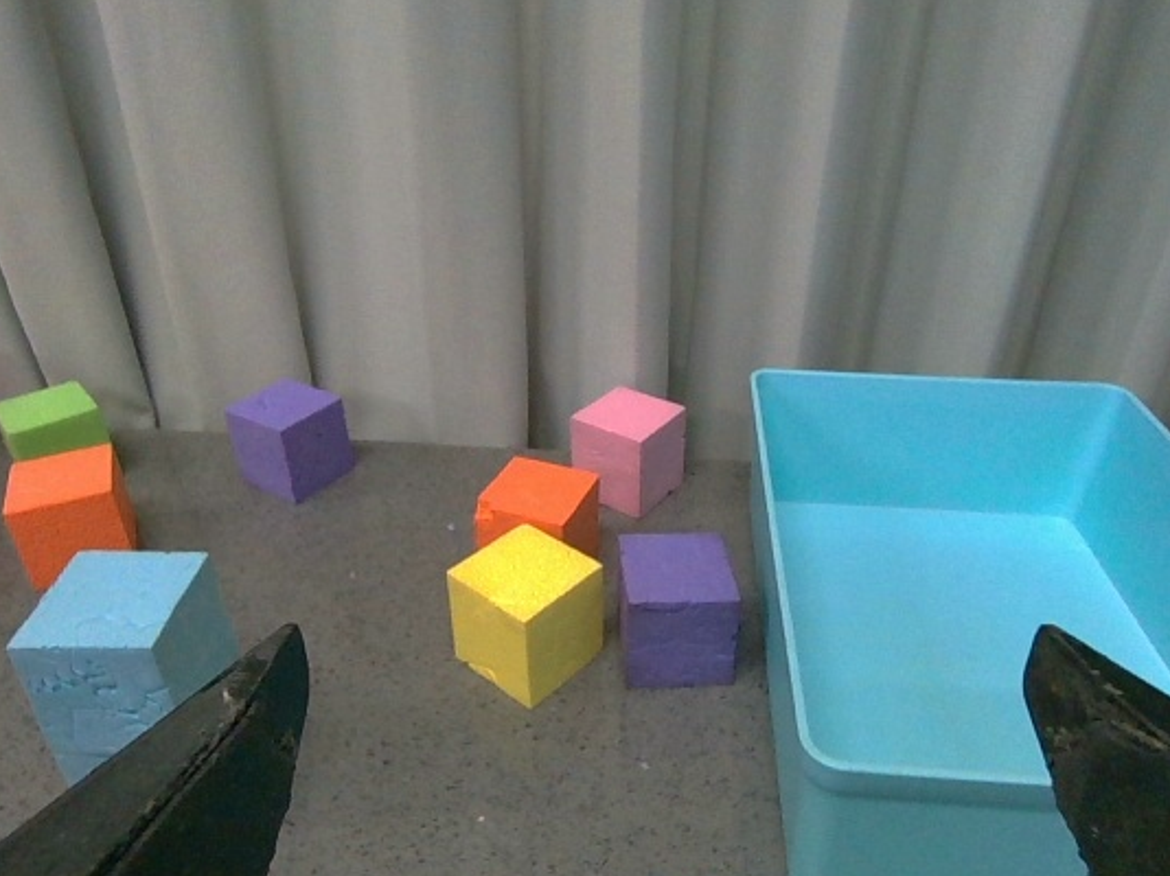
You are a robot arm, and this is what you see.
Hit the teal bin at column 938, row 517 sideways toward the nearest side edge of the frame. Which way is that, right or left?
Right

Was the camera aimed too far right to have the teal bin at column 938, row 517 centred?
No

